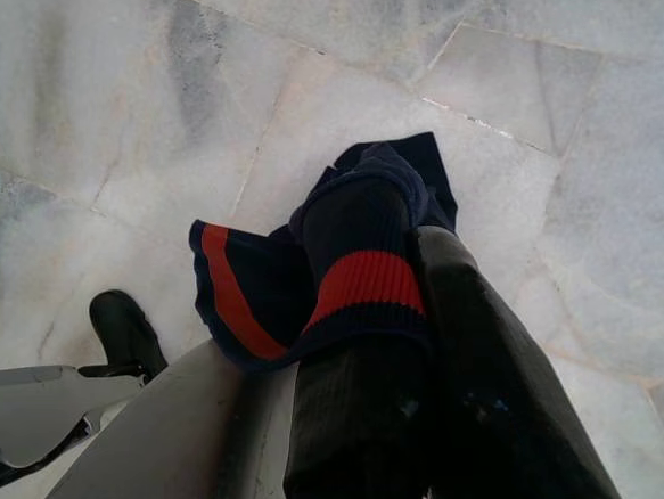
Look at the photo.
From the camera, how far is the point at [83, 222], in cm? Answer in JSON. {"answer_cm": 63.8}
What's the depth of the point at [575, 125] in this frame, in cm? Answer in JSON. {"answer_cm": 59.4}
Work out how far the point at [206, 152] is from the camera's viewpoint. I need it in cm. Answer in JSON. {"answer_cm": 62.5}
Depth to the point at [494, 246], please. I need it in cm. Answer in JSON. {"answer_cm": 61.8}
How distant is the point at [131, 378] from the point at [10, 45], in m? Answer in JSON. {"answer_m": 0.491}
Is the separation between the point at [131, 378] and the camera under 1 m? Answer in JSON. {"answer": true}
